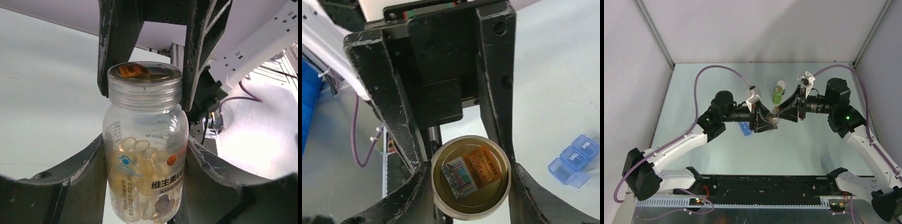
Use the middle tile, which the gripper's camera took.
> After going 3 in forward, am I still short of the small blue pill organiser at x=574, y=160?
Yes
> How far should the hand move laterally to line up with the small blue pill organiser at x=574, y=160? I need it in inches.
Right by 6.4 in
